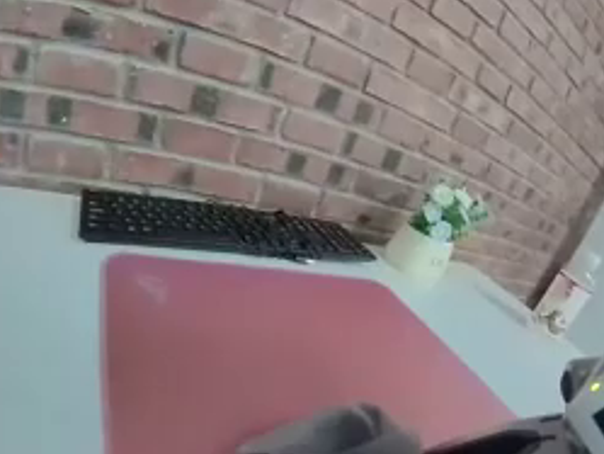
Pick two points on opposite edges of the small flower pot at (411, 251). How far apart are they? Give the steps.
Actual size ≈ 11.7 cm
Opposite edges: (388, 240), (445, 268)
Size in the image = √((445 − 388)² + (268 − 240)²) = 64 px
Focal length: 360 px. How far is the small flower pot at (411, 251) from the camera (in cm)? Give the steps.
Distance = focal length × actual size / size in the image = 360 × 11.7 / 64 = 65.8 cm
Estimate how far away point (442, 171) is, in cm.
72.6
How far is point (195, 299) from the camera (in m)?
0.352
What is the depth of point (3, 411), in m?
0.184
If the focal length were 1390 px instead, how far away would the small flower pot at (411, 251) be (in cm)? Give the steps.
Distance = focal length × actual size / size in the image = 1390 × 11.7 / 64 = 254.1 cm
